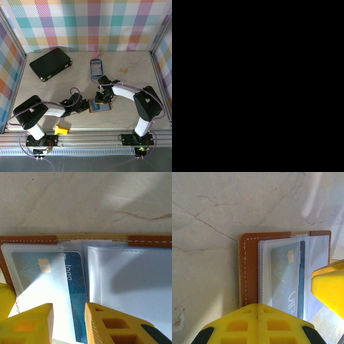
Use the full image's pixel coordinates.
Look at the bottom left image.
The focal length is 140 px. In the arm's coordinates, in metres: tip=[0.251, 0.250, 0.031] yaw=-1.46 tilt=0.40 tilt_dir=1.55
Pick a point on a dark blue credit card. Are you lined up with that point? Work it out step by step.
Dark blue credit card: pixel (75, 278)
Where the gripper would land: (75, 298)
Error right in the picture ≈ 0.000 m
Error up in the picture ≈ 0.018 m
Picture right, in the arm's axes = (cos(yaw), sin(yaw)) = (cos(-1.46), sin(-1.46)) = (0.111, -0.994)
Picture up, in the arm's axes = (-sin(yaw), cos(yaw)) = (0.994, 0.111)
Move = error right · picture right + error up · picture up = 0.000 · (0.111, -0.994) + 0.018 · (0.994, 0.111) = (0.018, 0.002) m
Goal = tip + move = (0.251, 0.250) + (0.018, 0.002) = (0.269, 0.252) m
Distance to move = √(0.018² + 0.002²) = 0.018 m
Lined up (within 0.02 m)? 0.018 < 0.02, so yes
